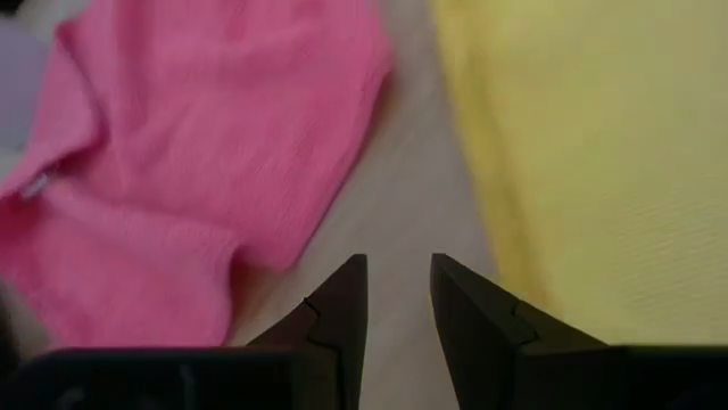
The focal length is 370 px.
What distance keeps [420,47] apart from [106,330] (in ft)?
0.695

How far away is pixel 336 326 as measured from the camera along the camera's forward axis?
6.4 cm

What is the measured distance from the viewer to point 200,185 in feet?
0.644

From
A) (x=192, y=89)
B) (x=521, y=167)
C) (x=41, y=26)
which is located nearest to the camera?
(x=521, y=167)

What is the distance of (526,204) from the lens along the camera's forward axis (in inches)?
5.50

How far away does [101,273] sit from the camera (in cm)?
20.1

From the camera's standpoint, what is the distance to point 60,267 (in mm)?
214

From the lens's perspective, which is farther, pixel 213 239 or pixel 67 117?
pixel 67 117

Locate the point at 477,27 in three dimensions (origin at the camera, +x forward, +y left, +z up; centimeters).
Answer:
(16.4, -4.9, 8.1)

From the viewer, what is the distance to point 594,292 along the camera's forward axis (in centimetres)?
12.5

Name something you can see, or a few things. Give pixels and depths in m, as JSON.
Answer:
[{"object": "yellow towel", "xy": [602, 148], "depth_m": 0.134}, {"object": "pink towel", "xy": [195, 148], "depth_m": 0.206}]

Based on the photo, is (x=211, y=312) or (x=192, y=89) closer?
(x=211, y=312)

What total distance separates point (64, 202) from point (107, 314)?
83 millimetres

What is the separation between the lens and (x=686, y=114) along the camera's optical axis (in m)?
0.126

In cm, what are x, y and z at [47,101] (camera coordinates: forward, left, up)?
(26.9, 23.6, 7.8)

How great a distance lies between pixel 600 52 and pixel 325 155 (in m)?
0.119

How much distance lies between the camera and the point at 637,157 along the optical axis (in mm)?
129

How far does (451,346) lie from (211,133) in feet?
0.570
